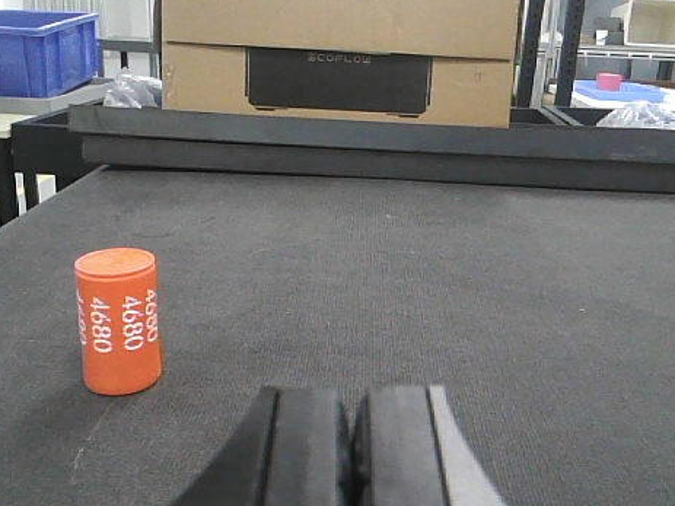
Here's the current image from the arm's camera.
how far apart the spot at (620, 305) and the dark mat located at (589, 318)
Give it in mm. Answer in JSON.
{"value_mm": 41}
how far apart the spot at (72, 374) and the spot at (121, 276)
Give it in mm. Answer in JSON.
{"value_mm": 86}
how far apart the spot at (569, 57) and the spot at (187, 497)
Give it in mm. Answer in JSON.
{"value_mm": 1731}
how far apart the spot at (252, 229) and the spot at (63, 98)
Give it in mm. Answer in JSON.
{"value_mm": 920}
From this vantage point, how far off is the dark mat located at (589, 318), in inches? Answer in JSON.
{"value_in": 21.7}
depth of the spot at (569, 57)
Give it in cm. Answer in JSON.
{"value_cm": 165.3}
